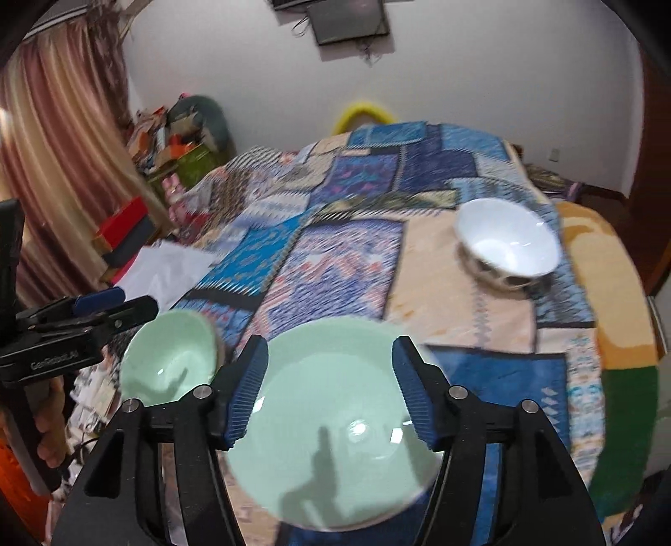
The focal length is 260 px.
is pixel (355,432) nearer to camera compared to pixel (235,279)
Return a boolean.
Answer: True
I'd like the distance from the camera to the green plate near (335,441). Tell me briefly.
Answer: That's 0.179m.
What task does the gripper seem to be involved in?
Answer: Handling or arranging dishes
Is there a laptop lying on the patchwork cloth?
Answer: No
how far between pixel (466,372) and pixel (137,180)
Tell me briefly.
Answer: Straight line: 1.873m.
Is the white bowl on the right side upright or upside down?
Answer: The white bowl is upright, with its open side facing up.
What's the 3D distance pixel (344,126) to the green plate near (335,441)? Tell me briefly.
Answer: Somewhere around 1.528m.
